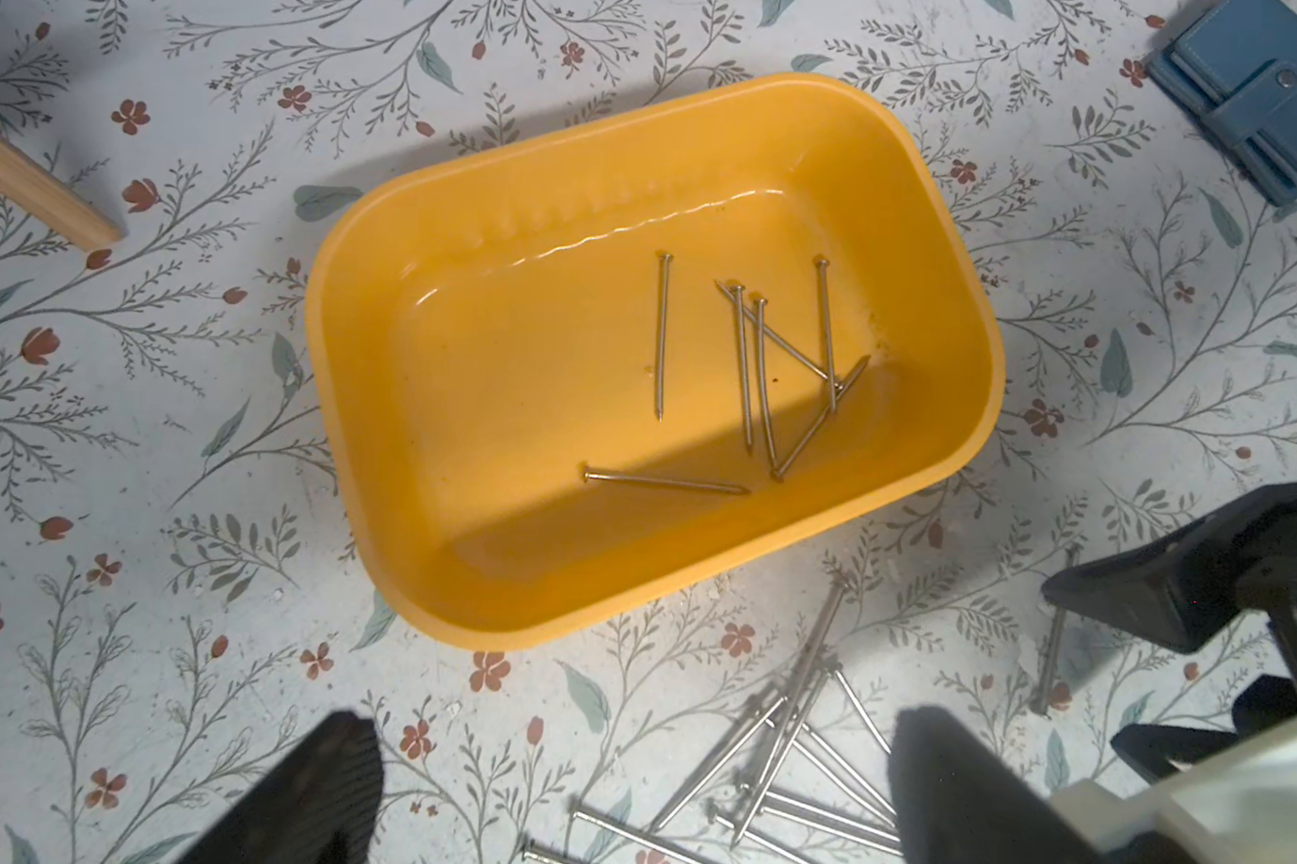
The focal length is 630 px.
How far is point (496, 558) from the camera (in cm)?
26.5
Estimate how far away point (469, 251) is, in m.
0.28
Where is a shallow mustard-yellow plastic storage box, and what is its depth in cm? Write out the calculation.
Position in the image: (952, 307)
Edge pixels: (335, 462), (955, 228)
Size in the image = √((955 - 335)² + (462 - 228)²) = 663 px
Real size ≈ 24.1 cm
Distance from the camera = focal length × real size / size in the image = 630 × 24.1 / 663 = 22.9 cm
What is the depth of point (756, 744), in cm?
26.0
